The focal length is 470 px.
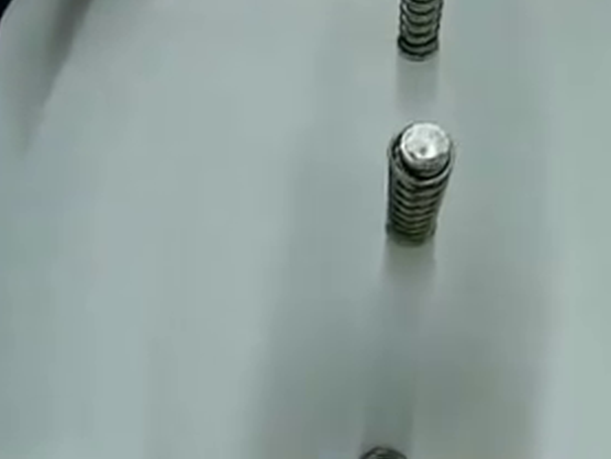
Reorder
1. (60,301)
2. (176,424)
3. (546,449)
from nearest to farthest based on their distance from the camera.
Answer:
(546,449) < (176,424) < (60,301)

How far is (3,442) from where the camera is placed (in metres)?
0.15

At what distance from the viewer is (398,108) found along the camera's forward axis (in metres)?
0.17

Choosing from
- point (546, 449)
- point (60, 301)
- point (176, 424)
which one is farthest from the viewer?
point (60, 301)

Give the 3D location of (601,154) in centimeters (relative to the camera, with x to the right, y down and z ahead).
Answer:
(11.1, -3.1, 15.1)

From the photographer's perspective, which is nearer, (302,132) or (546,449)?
(546,449)

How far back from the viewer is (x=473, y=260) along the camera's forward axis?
5.78 inches

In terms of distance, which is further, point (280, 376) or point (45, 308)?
point (45, 308)

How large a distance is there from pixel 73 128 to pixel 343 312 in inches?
5.80

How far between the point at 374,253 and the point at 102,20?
0.19 m

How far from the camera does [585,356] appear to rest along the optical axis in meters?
0.13

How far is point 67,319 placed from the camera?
16.5cm

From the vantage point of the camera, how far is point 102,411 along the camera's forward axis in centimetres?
15.2

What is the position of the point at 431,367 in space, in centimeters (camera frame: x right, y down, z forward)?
(4.0, 4.4, 13.9)

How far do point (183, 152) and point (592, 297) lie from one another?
0.524 ft

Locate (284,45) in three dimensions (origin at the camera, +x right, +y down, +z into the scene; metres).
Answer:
(-0.010, -0.078, 0.186)

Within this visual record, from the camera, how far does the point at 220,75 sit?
18.6 centimetres

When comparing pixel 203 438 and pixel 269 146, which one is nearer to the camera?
pixel 203 438

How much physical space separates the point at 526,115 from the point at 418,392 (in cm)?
11.0

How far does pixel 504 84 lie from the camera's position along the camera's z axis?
0.17 metres

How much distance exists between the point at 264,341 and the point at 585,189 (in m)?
0.13

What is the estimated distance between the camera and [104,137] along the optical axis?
18.7 cm

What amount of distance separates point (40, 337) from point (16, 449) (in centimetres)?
5.1
